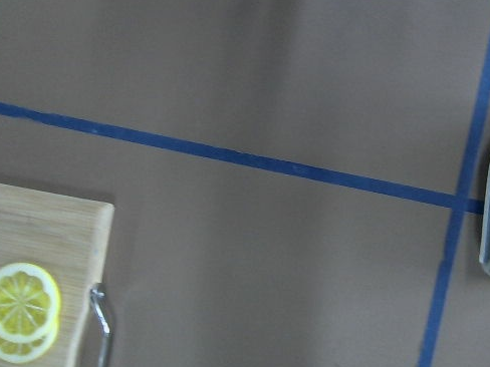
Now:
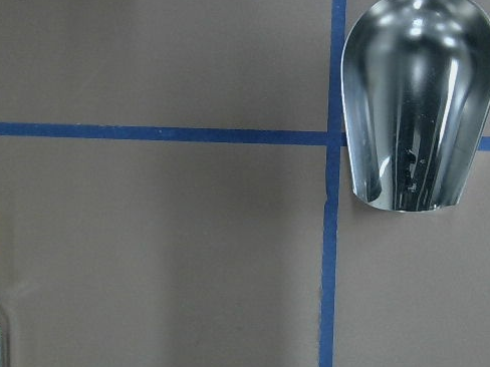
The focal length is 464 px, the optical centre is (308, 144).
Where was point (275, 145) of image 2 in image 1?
[402, 199]
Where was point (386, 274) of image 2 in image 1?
[487, 339]
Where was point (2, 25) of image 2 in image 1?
[158, 38]
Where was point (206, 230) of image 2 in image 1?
[322, 267]
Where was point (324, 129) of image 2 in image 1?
[452, 193]
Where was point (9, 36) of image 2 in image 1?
[163, 50]
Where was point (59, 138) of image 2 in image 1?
[196, 156]
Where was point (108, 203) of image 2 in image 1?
[233, 225]
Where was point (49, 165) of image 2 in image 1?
[182, 180]
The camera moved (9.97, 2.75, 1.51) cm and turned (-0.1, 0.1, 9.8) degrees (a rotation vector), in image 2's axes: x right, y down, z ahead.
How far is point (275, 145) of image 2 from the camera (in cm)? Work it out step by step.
Same point in image 1: (402, 199)
Lens distortion: small
With the camera's turn undone = (402, 199) rotated by (0.1, -0.1, -9.8) degrees = (409, 181)
Shift in x = 409 - 275 = 134 px
Pixels from centre = 409 - 308 = 101 px
Depth = (focal length * move right - pixels from centre * move ahead) / shift = (464 * 9.97 - 101 * 1.51) / 134 = (4626.08 - 152.51) / 134 = 4473.57 / 134 = 33.4 cm
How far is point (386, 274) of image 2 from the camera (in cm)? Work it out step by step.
Same point in image 1: (487, 339)
Lens distortion: small
With the camera's turn undone = (487, 339) rotated by (0.1, -0.1, -9.8) degrees = (516, 305)
Shift in x = 516 - 386 = 130 px
Pixels from centre = 516 - 308 = 208 px
Depth = (focal length * move right - pixels from centre * move ahead) / shift = (464 * 9.97 - 208 * 1.51) / 130 = (4626.08 - 314.08) / 130 = 4312 / 130 = 33.2 cm
